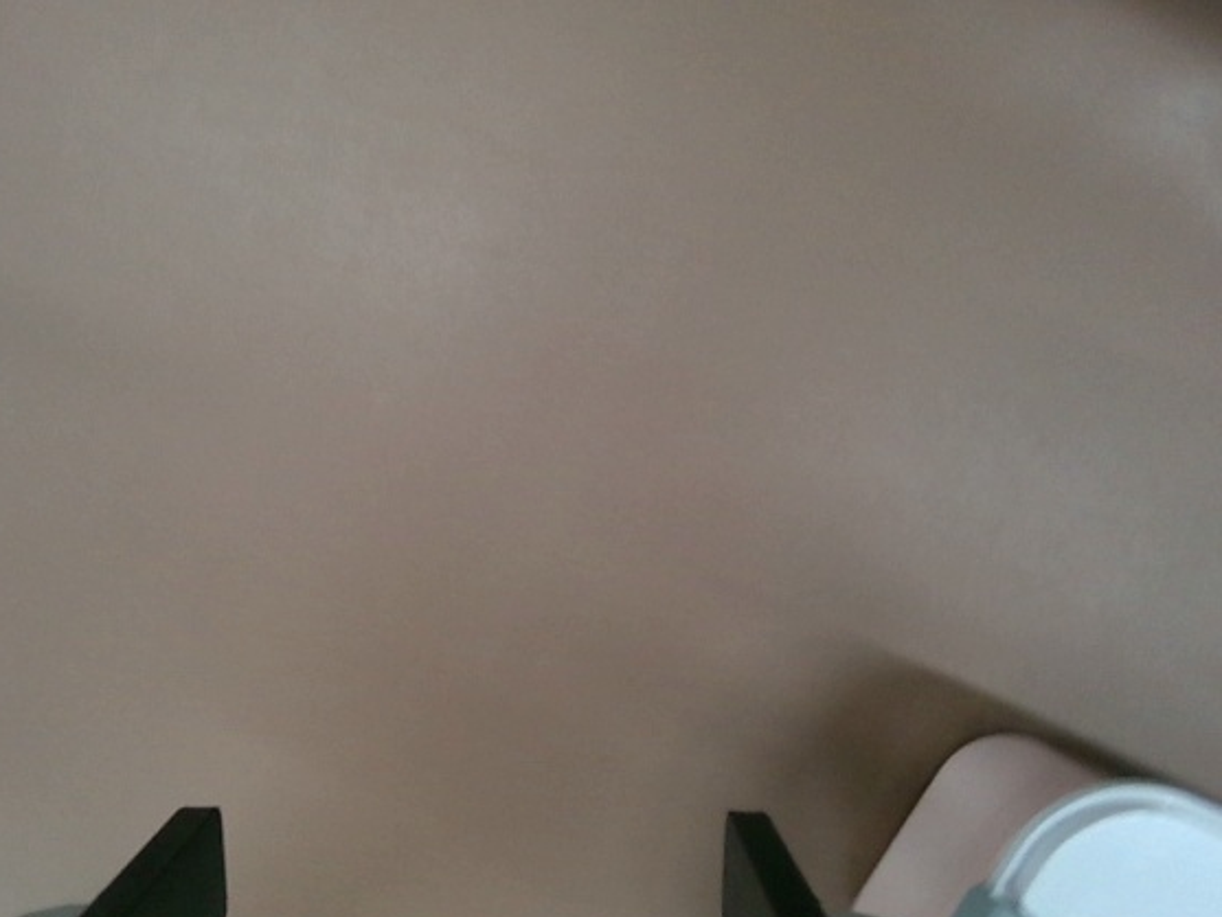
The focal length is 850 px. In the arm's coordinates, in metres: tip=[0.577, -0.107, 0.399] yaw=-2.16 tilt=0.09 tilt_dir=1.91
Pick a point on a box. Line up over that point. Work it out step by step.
Box: at (1113, 876)
Where the gripper would land: (546, 529)
Error right in the image ≈ 0.289 m
Error up in the image ≈ -0.155 m
Image right, in the arm's axes = (cos(yaw), sin(yaw)) = (cos(-2.16), sin(-2.16)) = (-0.556, -0.831)
Image up, in the arm's axes = (-sin(yaw), cos(yaw)) = (0.831, -0.556)
Move = error right × image right + error up × image up = 0.289 × (-0.556, -0.831) + (-0.155) × (0.831, -0.556) = (-0.289, -0.154) m
Goal = tip + move = (0.577, -0.107) + (-0.289, -0.154) = (0.288, -0.261) m
Distance to move = √((-0.289)² + (-0.154)²) = 0.327 m
Already lined up (within 0.02 m)? 0.327 ≥ 0.02, so no
